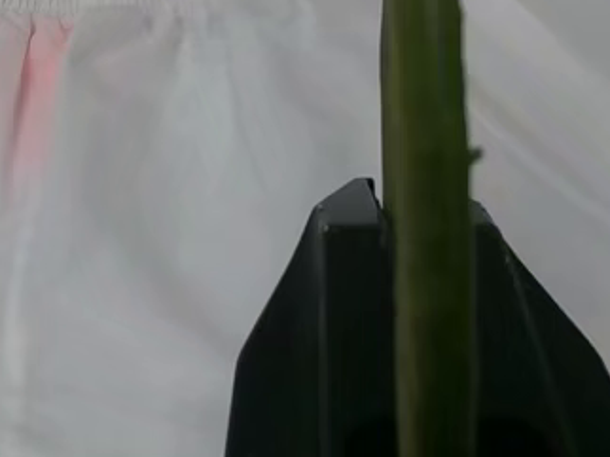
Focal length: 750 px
What's the depth of the surface at (x=23, y=182) in this frame, in centimeters? Answer in a sentence. The surface at (x=23, y=182) sits about 25 cm away.
In the actual world, the surface at (x=578, y=114) is how far from the surface at (x=607, y=99), in centimeters? Tell me briefly. About 1 cm.
Calculate the distance from the surface at (x=161, y=431) to the surface at (x=334, y=112). [centimeters] Tell me briefly. ~11 cm
Compared with the surface at (x=129, y=29), is the surface at (x=578, y=114) closer to the camera? Answer yes or no. yes
